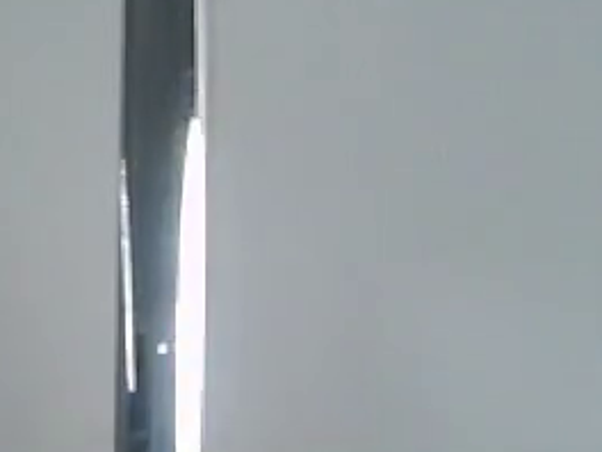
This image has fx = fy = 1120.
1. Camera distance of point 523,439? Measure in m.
0.316 m.
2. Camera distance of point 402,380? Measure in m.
0.325 m.
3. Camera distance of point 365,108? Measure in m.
0.298 m.
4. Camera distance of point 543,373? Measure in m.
0.306 m.
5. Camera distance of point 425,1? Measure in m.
0.281 m.
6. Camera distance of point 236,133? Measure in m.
0.317 m.
